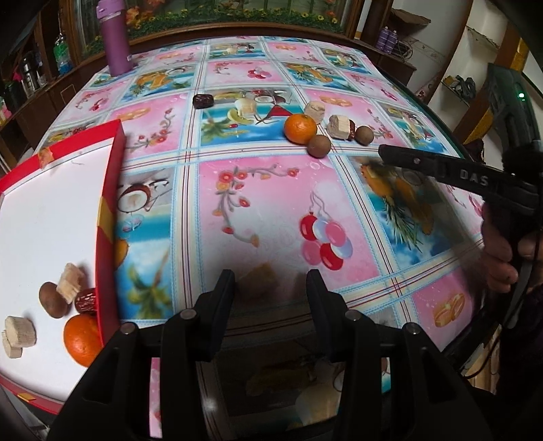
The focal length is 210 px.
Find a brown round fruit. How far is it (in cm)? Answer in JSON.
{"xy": [319, 146], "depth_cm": 17.4}
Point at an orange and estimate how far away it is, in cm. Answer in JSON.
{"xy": [300, 127], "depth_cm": 17.7}
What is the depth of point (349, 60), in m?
0.409
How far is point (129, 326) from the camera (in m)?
0.062
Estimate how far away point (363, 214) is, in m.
0.163
